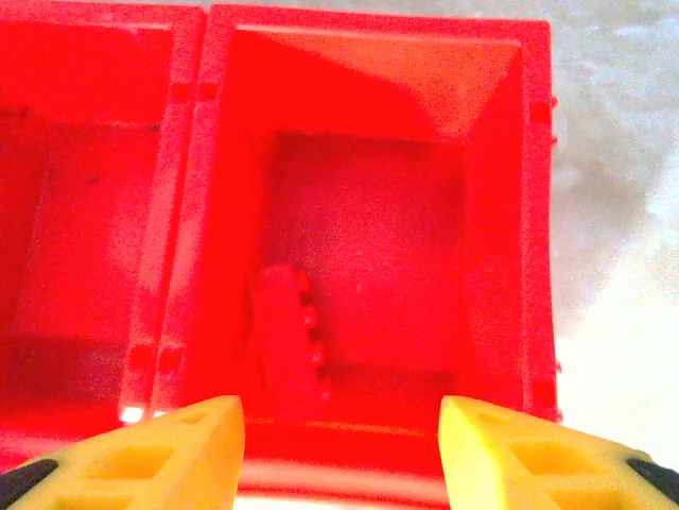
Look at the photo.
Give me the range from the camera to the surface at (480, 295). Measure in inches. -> Estimated at 6.7 in.
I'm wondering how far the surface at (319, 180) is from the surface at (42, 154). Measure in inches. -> That's roughly 5.8 in.
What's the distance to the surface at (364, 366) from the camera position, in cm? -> The camera is 19.8 cm from the surface at (364, 366).
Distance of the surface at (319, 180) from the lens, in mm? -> The camera is 215 mm from the surface at (319, 180).
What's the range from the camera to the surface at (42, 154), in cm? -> The depth is 21.8 cm.
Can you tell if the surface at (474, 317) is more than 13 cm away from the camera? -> yes
